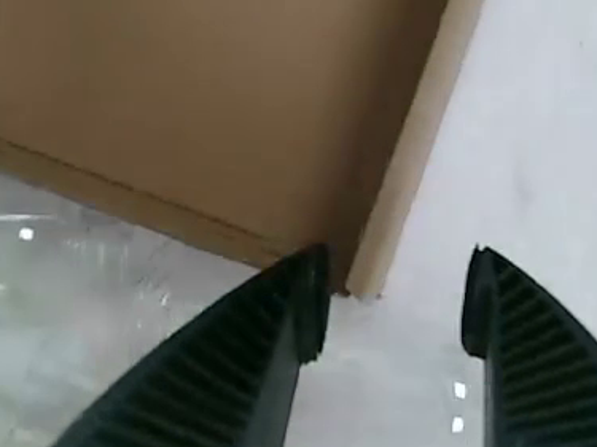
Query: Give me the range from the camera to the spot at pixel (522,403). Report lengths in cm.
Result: It's roughly 9.4 centimeters from the lens.
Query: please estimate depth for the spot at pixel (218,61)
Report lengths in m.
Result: 0.227 meters.
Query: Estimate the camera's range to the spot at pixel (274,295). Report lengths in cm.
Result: Around 12.7 centimeters.
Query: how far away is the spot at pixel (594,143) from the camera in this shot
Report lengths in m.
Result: About 0.204 meters from the camera.
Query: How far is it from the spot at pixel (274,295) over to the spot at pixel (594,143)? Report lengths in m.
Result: I'd say 0.125 meters.
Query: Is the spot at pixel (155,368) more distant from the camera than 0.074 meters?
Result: yep
